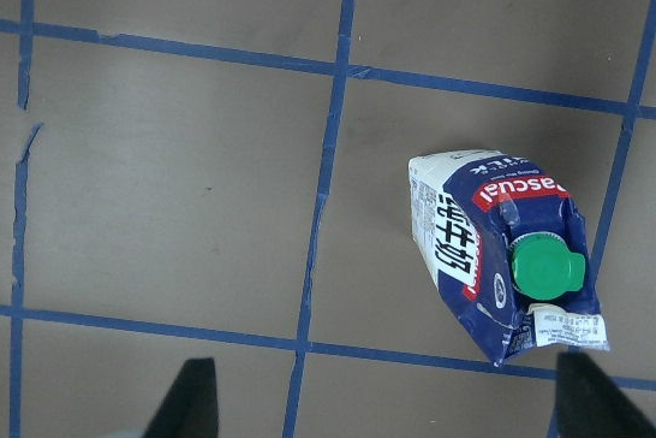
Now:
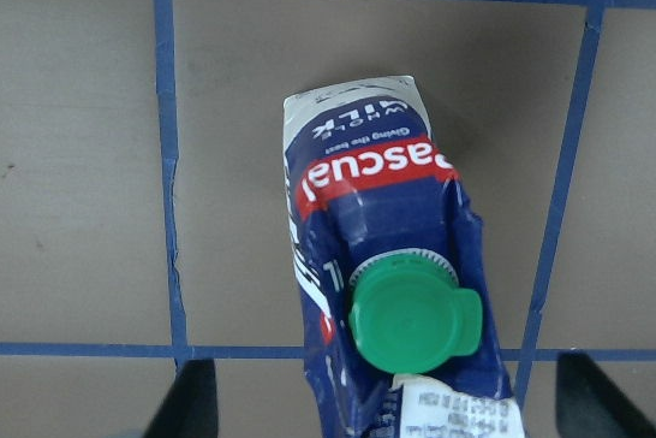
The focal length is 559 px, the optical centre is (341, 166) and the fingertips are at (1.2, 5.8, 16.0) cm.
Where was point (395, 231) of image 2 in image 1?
[537, 221]
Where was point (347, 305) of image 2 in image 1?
[510, 258]
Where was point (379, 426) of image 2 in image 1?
[520, 332]
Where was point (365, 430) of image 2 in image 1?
[514, 333]
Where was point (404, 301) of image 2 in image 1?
[544, 256]
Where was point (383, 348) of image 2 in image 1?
[530, 283]
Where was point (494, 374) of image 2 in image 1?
[590, 302]
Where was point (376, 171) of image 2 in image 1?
[524, 190]
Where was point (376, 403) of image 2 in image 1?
[520, 319]
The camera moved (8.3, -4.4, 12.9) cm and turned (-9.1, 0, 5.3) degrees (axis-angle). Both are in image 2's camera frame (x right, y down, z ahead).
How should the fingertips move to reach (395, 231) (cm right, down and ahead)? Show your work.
Same point in image 1: (537, 221)
Lens distortion: small
With the camera's turn undone = (537, 221) rotated by (9.1, 0, -5.3) degrees = (537, 114)
Parallax in x = 537 - 395 = 142 px
Pixels from centre = 537 - 341 = 196 px
Depth = (focal length · move right - pixels from centre · move ahead) / parallax = (559 · 8.3 - 196 · 12.9) / 142 = (4639.7 - 2528.4) / 142 = 2111.3 / 142 = 14.9 cm
Right of the camera = (x - centre x) · depth / focal length = (395 - 341) · 14.9 / 559 = 1.4 cm
Down from the camera = (y - centre y) · depth / focal length = (231 - 166) · 14.9 / 559 = 1.7 cm
Offset = (right, down, depth) - fingertips = (1.4, 1.7, 14.9) - (1.2, 5.8, 16.0) = (0.2, -4.1, -1.1) cm
Between the fingers? no
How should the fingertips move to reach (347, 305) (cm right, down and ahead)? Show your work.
Same point in image 1: (510, 258)
Lens distortion: small
With the camera's turn undone = (510, 258) rotated by (9.1, 0, -5.3) degrees = (512, 153)
Parallax in x = 512 - 347 = 165 px
Pixels from centre = 512 - 341 = 171 px
Depth = (focal length · move right - pixels from centre · move ahead) / parallax = (559 · 8.3 - 171 · 12.9) / 165 = (4639.7 - 2205.9) / 165 = 2433.8 / 165 = 14.8 cm
Right of the camera = (x - centre x) · depth / focal length = (347 - 341) · 14.8 / 559 = 0.2 cm
Down from the camera = (y - centre y) · depth / focal length = (305 - 166) · 14.8 / 559 = 3.7 cm
Offset = (right, down, depth) - fingertips = (0.2, 3.7, 14.8) - (1.2, 5.8, 16.0) = (-1.0, -2.1, -1.2) cm
Between the fingers? no
